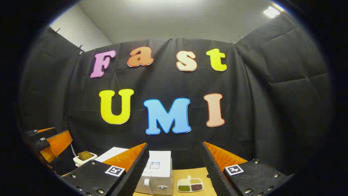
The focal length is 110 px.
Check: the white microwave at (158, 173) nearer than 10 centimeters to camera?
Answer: No
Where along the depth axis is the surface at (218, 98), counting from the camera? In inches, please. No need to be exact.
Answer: 32 inches
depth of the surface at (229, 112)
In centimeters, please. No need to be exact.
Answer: 79 centimeters
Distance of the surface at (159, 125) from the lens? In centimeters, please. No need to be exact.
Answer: 76 centimeters
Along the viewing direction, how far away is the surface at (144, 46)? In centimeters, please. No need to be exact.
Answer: 88 centimeters
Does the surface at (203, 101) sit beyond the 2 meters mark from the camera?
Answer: No
